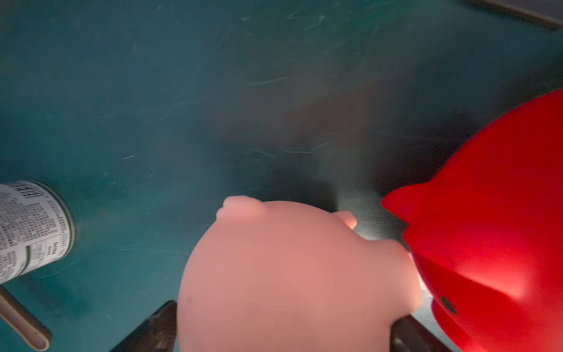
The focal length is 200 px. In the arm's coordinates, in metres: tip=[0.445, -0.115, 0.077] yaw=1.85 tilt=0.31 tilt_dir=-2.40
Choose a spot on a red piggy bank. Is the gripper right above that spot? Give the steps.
Red piggy bank: pixel (497, 199)
Where the gripper would land: (290, 233)
Offset right in the image ≈ 0.077 m
Offset up in the image ≈ 0.049 m
Image right, in the arm's axes = (cos(yaw), sin(yaw)) = (cos(1.85), sin(1.85)) = (-0.276, 0.961)
Image up, in the arm's axes = (-sin(yaw), cos(yaw)) = (-0.961, -0.276)
Move = offset right · image right + offset up · image up = 0.077 · (-0.276, 0.961) + 0.049 · (-0.961, -0.276) = (-0.068, 0.060) m
New position = tip + move = (0.445, -0.115) + (-0.068, 0.060) = (0.377, -0.055) m
Distance to move = √((-0.068)² + 0.060²) = 0.091 m
Lined up (within 0.02 m)? 0.091 ≥ 0.02, so no
